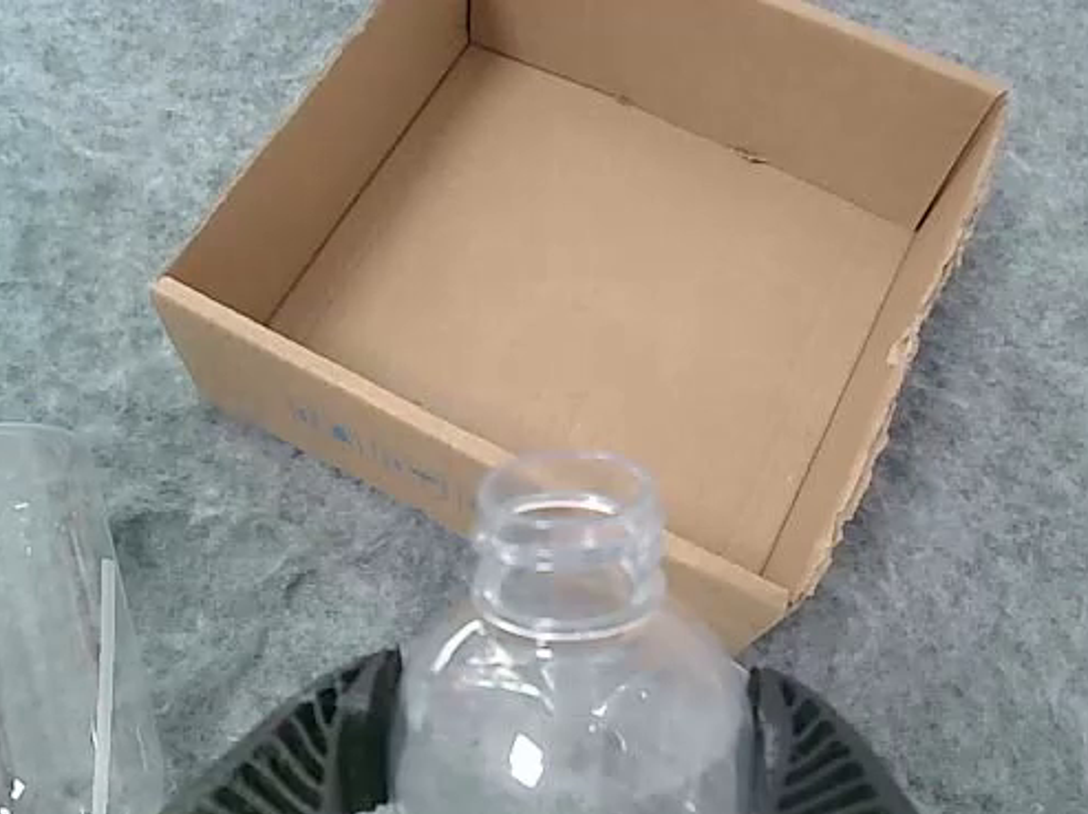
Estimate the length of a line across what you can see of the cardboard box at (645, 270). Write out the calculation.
True size ≈ 16.4 cm
Edges: (290, 120), (901, 379)
Size in the image = √((901 − 290)² + (379 − 120)²) = 664 px
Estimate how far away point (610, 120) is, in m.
0.319
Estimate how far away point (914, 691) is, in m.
0.251
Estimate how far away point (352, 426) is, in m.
0.234
